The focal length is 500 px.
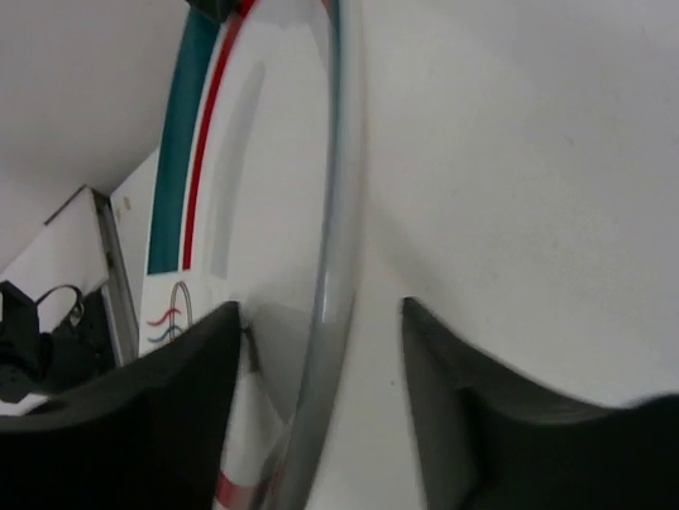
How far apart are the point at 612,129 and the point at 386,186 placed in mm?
173

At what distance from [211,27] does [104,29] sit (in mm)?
492

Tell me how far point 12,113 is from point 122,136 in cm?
12.9

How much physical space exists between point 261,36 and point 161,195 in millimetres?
90

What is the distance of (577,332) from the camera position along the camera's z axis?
11.90 inches

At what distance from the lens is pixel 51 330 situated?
2.015 ft

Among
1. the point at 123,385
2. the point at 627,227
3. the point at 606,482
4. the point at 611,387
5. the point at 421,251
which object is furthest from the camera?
the point at 421,251

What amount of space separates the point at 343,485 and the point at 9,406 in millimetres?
460

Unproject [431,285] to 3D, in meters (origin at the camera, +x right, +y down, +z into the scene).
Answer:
(0.067, 0.022, 0.367)

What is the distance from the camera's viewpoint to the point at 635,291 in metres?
0.293

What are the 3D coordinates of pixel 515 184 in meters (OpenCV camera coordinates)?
(0.128, -0.052, 0.362)

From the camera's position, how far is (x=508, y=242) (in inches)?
13.69

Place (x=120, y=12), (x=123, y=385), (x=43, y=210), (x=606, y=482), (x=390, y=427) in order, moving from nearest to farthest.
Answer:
(x=606, y=482), (x=123, y=385), (x=390, y=427), (x=120, y=12), (x=43, y=210)

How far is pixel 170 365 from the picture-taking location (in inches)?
3.75

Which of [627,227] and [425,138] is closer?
[627,227]

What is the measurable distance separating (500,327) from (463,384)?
262mm

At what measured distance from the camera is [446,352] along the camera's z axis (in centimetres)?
10.0

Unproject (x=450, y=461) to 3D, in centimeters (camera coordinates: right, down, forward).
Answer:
(1.9, 3.5, 8.5)

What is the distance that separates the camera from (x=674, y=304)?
28.0cm

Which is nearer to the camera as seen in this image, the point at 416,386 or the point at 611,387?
the point at 416,386

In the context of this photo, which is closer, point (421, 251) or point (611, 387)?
point (611, 387)

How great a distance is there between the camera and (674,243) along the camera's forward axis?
292 mm

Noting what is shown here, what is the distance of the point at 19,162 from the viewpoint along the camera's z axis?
2.119 ft
